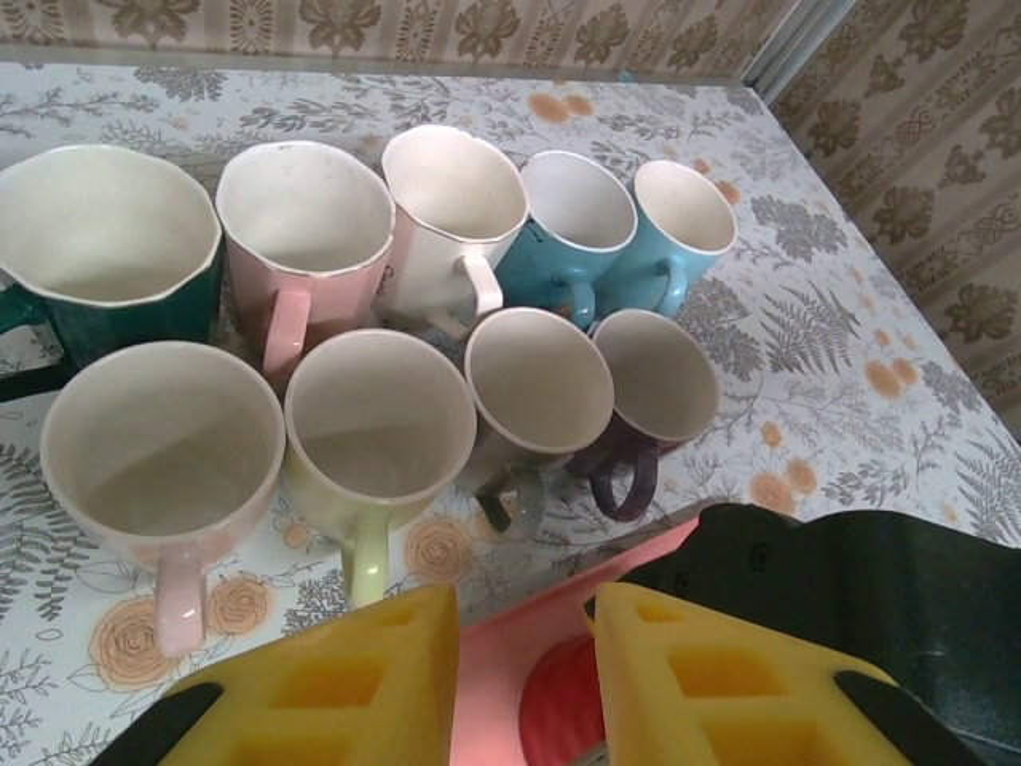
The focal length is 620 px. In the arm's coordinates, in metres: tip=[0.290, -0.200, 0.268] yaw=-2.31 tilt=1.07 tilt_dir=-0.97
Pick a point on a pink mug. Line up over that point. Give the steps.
Pink mug: pixel (307, 214)
Where the gripper would land: (326, 726)
Offset right in the picture: about -0.056 m
Offset up in the picture: about 0.228 m
Picture right, in the arm's axes = (cos(yaw), sin(yaw)) = (cos(-2.31), sin(-2.31)) = (-0.674, -0.739)
Picture up, in the arm's axes = (-sin(yaw), cos(yaw)) = (0.739, -0.674)
Move = offset right * picture right + offset up * picture up = -0.056 * (-0.674, -0.739) + 0.228 * (0.739, -0.674) = (0.206, -0.112) m
New position = tip + move = (0.290, -0.200) + (0.206, -0.112) = (0.496, -0.312) m
Distance to move = sqrt(0.206^2 + (-0.112)^2) = 0.234 m
Lined up before the move (within 0.02 m)? 0.234 >= 0.02, so no
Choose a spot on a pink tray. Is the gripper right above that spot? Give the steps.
Pink tray: pixel (501, 647)
Where the gripper would land: (326, 726)
Offset right in the picture: about 0.086 m
Offset up in the picture: about 0.039 m
Picture right, in the arm's axes = (cos(yaw), sin(yaw)) = (cos(-2.31), sin(-2.31)) = (-0.674, -0.739)
Picture up, in the arm's axes = (-sin(yaw), cos(yaw)) = (0.739, -0.674)
Move = offset right * picture right + offset up * picture up = 0.086 * (-0.674, -0.739) + 0.039 * (0.739, -0.674) = (-0.029, -0.090) m
New position = tip + move = (0.290, -0.200) + (-0.029, -0.090) = (0.261, -0.290) m
Distance to move = sqrt((-0.029)^2 + (-0.090)^2) = 0.095 m
Lined up (within 0.02 m)? 0.095 >= 0.02, so no
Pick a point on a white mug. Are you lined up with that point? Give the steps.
White mug: pixel (455, 187)
Where the gripper would land: (326, 726)
Offset right in the picture: about 0.020 m
Offset up in the picture: about 0.272 m
Picture right, in the arm's axes = (cos(yaw), sin(yaw)) = (cos(-2.31), sin(-2.31)) = (-0.674, -0.739)
Picture up, in the arm's axes = (-sin(yaw), cos(yaw)) = (0.739, -0.674)
Move = offset right * picture right + offset up * picture up = 0.020 * (-0.674, -0.739) + 0.272 * (0.739, -0.674) = (0.188, -0.198) m
New position = tip + move = (0.290, -0.200) + (0.188, -0.198) = (0.478, -0.398) m
Distance to move = sqrt(0.188^2 + (-0.198)^2) = 0.273 m
Lined up (within 0.02 m)? 0.273 >= 0.02, so no
